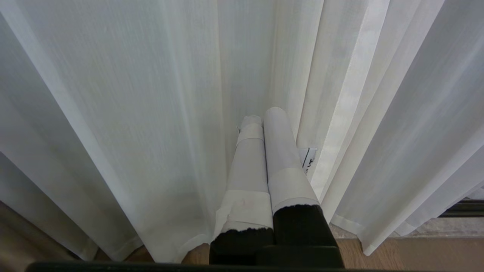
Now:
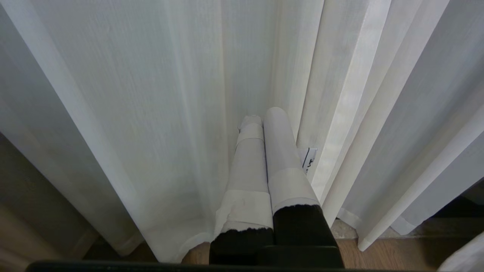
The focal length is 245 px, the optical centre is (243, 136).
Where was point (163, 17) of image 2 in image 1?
[160, 18]
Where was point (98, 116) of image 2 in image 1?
[94, 118]
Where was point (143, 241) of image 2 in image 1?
[141, 244]
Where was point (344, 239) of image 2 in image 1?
[344, 239]
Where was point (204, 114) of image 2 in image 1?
[202, 116]
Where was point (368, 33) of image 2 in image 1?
[367, 34]
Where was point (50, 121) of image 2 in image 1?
[46, 123]
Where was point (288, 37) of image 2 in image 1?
[286, 38]
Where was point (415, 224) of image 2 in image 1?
[415, 225]
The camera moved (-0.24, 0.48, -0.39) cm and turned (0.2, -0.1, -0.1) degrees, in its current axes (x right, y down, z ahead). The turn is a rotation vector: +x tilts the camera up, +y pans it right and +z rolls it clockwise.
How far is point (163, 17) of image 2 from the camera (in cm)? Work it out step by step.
Same point in image 1: (160, 18)
Lens distortion: small
With the camera's turn undone = (160, 18) rotated by (-0.2, 0.1, 0.1) degrees = (161, 19)
Shift in x = 161 - 163 = -2 px, too small to triangulate
Depth by eye: about 36.5 cm
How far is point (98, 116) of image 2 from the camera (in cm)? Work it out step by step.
Same point in image 1: (94, 118)
Lens distortion: small
With the camera's turn undone = (94, 118) rotated by (-0.2, 0.1, 0.1) degrees = (95, 119)
Shift in x = 95 - 98 = -3 px, too small to triangulate
Depth by eye: about 43.1 cm
